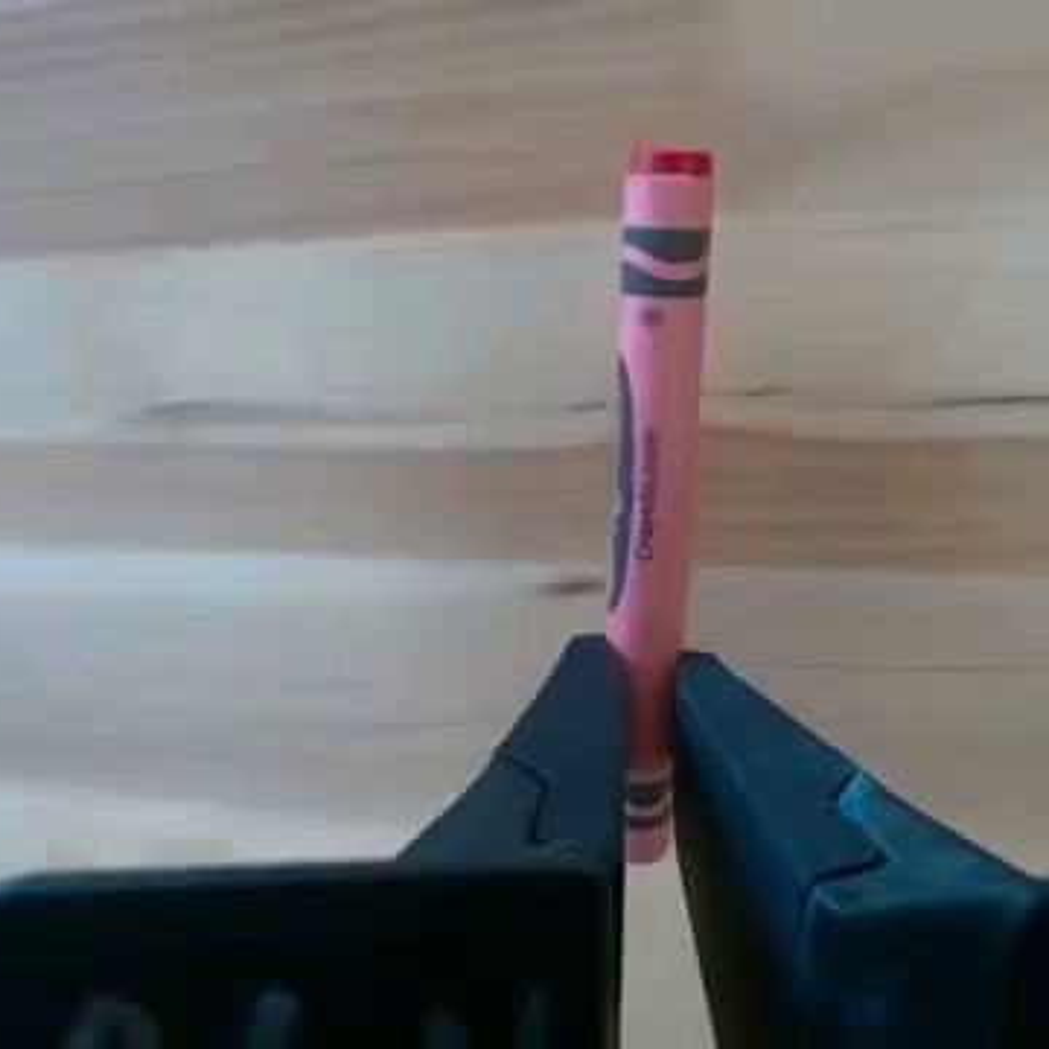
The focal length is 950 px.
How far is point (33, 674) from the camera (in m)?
0.155
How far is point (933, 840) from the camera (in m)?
0.064
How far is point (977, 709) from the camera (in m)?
0.119
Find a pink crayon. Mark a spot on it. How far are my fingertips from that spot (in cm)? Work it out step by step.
Where the fingertips would meet: pixel (666, 686), depth ≈ 10.9 cm
Pink crayon: pixel (671, 176), depth ≈ 8.7 cm
Forward = object depth - fingertip depth = 8.7 - 10.9 = -2.2 cm
Right of the fingertips ≈ -0.2 cm
Down from the fingertips ≈ -5.1 cm
Straight-line distance = sqrt(forward^2 + right^2 + down^2) = sqrt((-2.2)^2 + (-0.2)^2 + (-5.1)^2) = 5.6 cm
